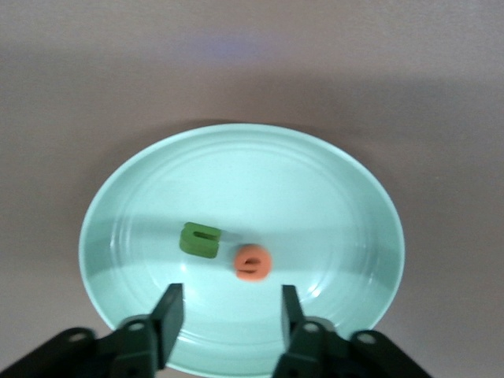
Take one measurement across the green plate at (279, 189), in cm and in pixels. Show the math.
True size ≈ 19.0 cm
Edge pixels: (99, 312), (377, 181)
Size in pixels = sqrt((377 - 99)^2 + (312 - 181)^2) = 307 px
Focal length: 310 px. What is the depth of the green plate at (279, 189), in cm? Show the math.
Distance = focal length * true size / size in pixels = 310 * 19.0 / 307 = 19.2 cm
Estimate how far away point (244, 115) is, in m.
0.171
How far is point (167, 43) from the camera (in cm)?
15.4
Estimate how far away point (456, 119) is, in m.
0.176
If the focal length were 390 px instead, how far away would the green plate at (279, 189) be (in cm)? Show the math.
Distance = focal length * true size / size in pixels = 390 * 19.0 / 307 = 24.1 cm
